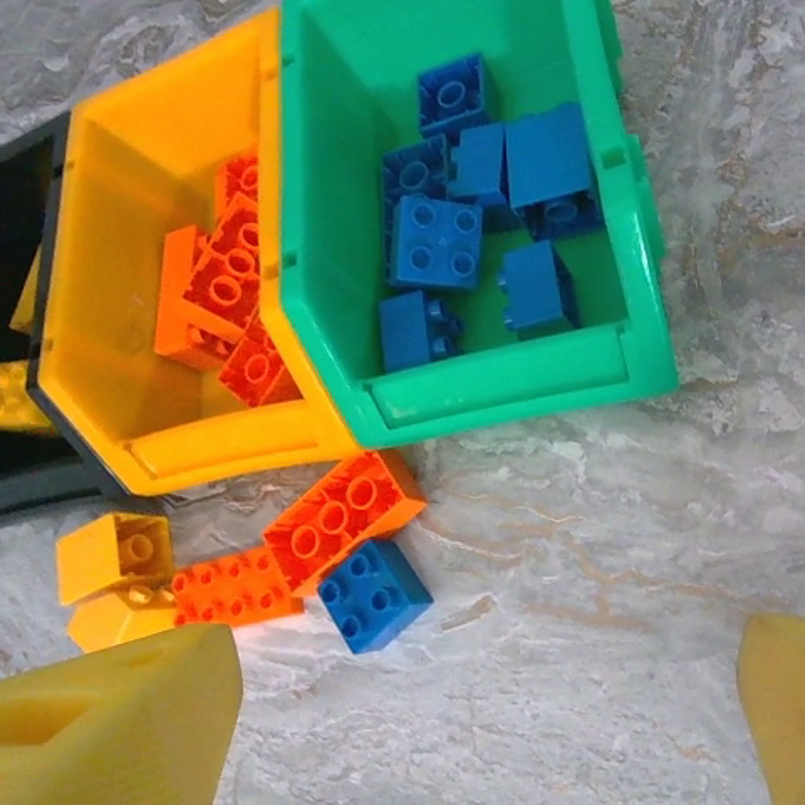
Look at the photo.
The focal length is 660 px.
Looking at this image, would you say the gripper sits to the right of the blue brick at (373,594)?
1: Yes 2: No
-> 1: Yes
To place the orange-yellow bin at (150,138) at the blue brick at (373,594), which direction across the image would it travel, left or right?
1: right 2: left
-> 1: right
Determine whether the gripper lies to the right or left of the red-orange lego at (369,495) in image coordinates.
1: left 2: right
-> 2: right
To bring the red-orange lego at (369,495) over to the orange-yellow bin at (150,138), does the robot need to move it down or up in the image?
1: up 2: down
-> 1: up
To land on the blue brick at (373,594), should the orange-yellow bin at (150,138) move up or down on screen?
1: up 2: down
-> 2: down
